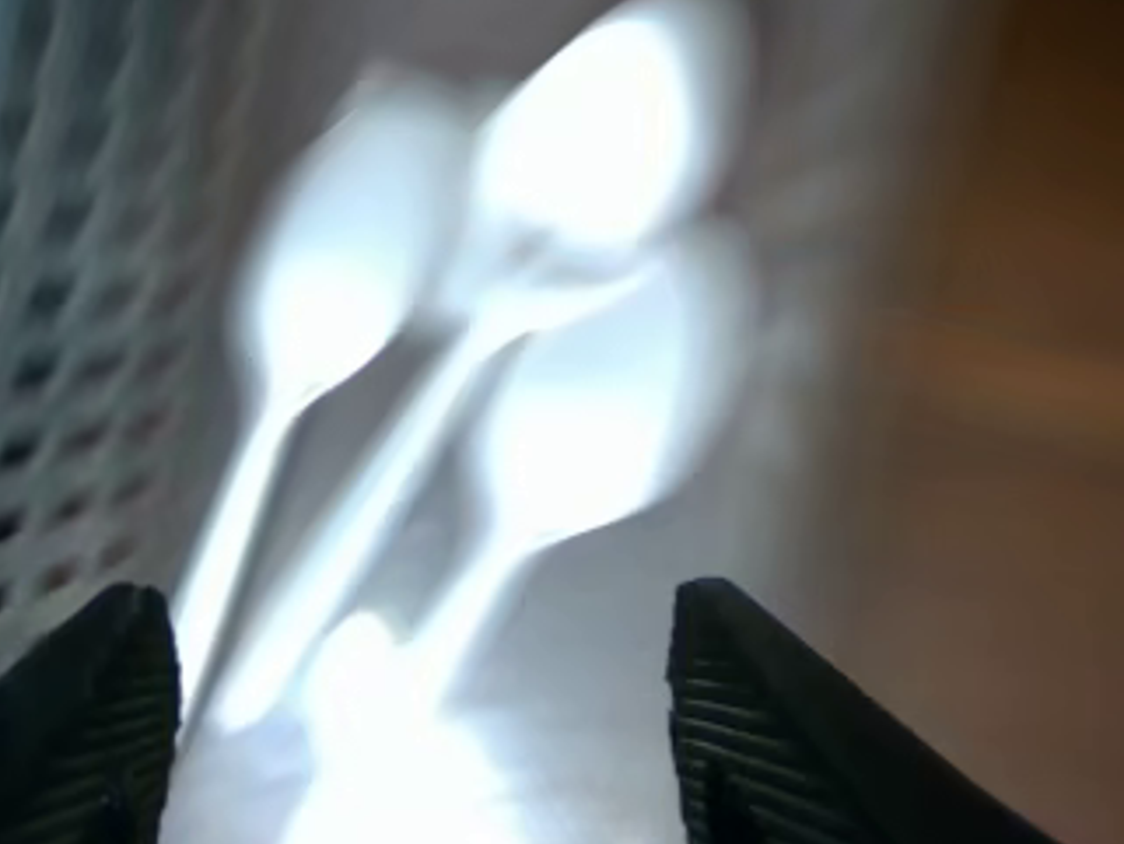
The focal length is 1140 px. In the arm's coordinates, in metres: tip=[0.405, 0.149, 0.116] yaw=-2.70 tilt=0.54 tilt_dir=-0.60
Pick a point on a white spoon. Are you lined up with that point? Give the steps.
White spoon: at (618, 386)
Where the gripper would land: (587, 476)
Gap right in the picture ≈ 0.005 m
Gap up in the picture ≈ 0.016 m
Picture right, in the arm's axes = (cos(yaw), sin(yaw)) = (cos(-2.70), sin(-2.70)) = (-0.904, -0.427)
Picture up, in the arm's axes = (-sin(yaw), cos(yaw)) = (0.427, -0.904)
Move = gap right · picture right + gap up · picture up = 0.005 · (-0.904, -0.427) + 0.016 · (0.427, -0.904) = (0.002, -0.017) m
Target = tip + move = (0.405, 0.149) + (0.002, -0.017) = (0.407, 0.132) m
Distance to move = √(0.002² + (-0.017)²) = 0.017 m
Lined up (within 0.02 m)? 0.017 < 0.02, so yes
